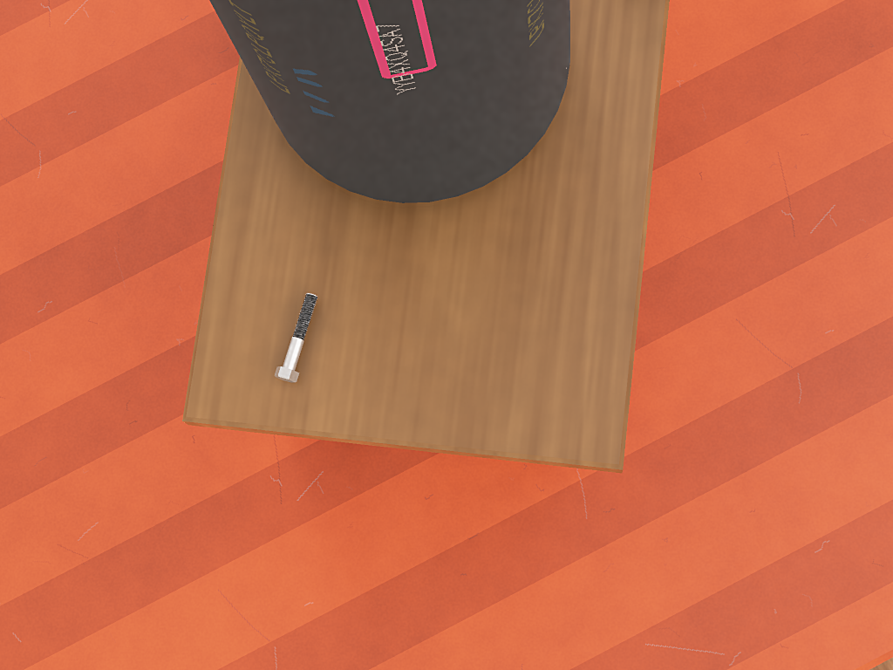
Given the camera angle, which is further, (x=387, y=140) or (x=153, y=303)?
(x=153, y=303)

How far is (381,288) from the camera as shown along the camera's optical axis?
0.361 m

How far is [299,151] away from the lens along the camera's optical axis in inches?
13.96

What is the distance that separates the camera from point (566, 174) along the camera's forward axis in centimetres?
36.3

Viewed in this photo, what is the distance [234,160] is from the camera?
37.1cm

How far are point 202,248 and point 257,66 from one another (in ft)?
0.582

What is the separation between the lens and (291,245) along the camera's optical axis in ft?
1.197

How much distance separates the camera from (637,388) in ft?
1.492

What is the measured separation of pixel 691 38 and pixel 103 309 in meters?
0.197

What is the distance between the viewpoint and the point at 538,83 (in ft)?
1.070

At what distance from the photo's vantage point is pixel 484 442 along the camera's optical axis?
352 mm

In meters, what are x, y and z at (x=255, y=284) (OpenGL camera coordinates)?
(-0.044, 0.012, -0.364)

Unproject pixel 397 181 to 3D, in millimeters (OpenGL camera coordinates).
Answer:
(-11, 34, -343)

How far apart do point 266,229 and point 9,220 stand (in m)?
0.148

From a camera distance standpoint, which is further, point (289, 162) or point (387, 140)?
point (289, 162)

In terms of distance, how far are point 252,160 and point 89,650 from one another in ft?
0.544

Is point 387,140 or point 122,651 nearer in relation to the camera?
point 387,140
